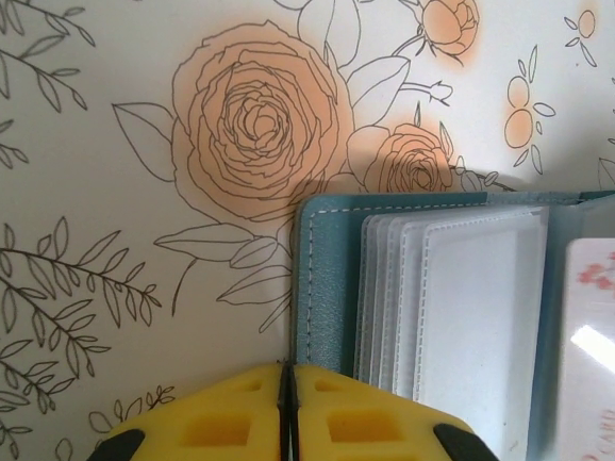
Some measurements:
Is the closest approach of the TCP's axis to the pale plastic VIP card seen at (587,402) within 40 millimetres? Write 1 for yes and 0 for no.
0
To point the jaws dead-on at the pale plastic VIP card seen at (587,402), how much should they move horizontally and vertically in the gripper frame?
84 millimetres right; 22 millimetres down
